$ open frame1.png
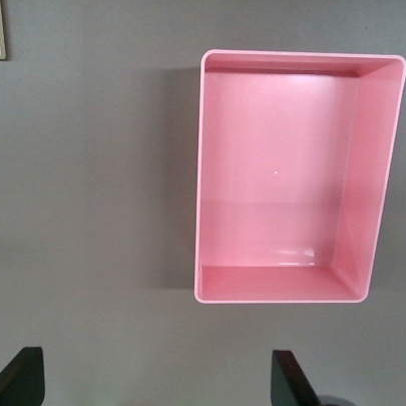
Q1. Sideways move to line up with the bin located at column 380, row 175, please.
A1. Right by 26.3 centimetres.

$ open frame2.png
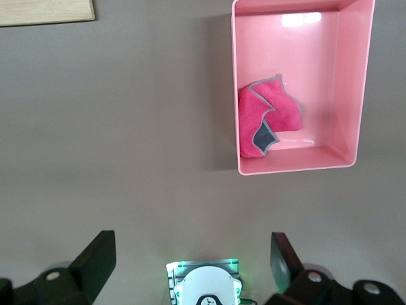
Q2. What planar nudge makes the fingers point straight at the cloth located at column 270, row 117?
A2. Right by 13.7 centimetres / up by 6.4 centimetres.

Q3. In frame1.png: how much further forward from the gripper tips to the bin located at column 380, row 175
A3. 34.2 centimetres.

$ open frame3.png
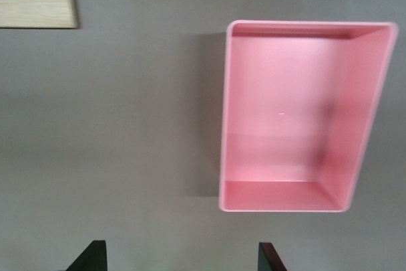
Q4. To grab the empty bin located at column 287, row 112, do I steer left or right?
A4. Right.

